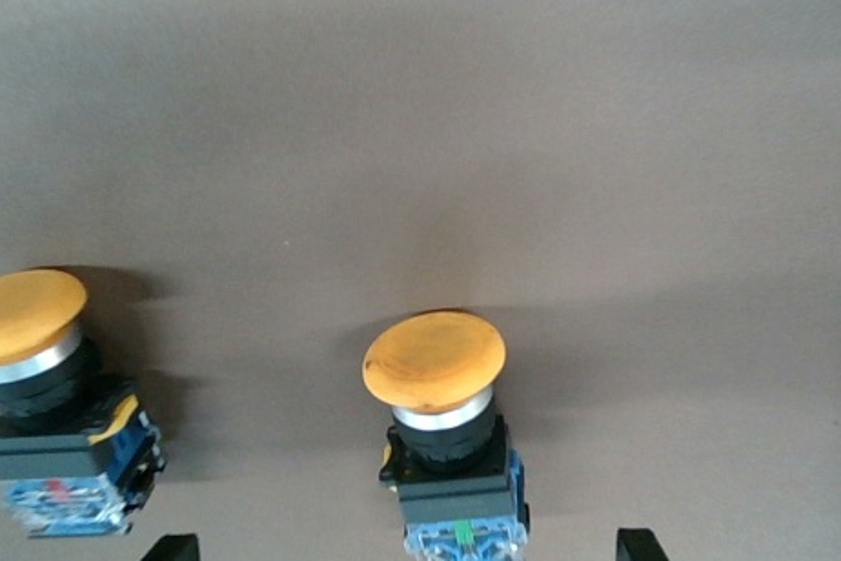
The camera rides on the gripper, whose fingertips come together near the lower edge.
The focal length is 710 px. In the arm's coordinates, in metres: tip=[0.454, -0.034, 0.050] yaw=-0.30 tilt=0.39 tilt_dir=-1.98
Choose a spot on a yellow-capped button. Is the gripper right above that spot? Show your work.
Yellow-capped button: at (441, 356)
Where the gripper would land: (423, 454)
Offset right in the image ≈ 0.005 m
Offset up in the image ≈ 0.028 m
Image right, in the arm's axes = (cos(yaw), sin(yaw)) = (cos(-0.30), sin(-0.30)) = (0.955, -0.296)
Image up, in the arm's axes = (-sin(yaw), cos(yaw)) = (0.296, 0.955)
Move = offset right × image right + offset up × image up = 0.005 × (0.955, -0.296) + 0.028 × (0.296, 0.955) = (0.013, 0.025) m
Target = tip + move = (0.454, -0.034) + (0.013, 0.025) = (0.467, -0.009) m
Distance to move = √(0.013² + 0.025²) = 0.028 m
Lined up (within 0.02 m)? 0.028 ≥ 0.02, so no
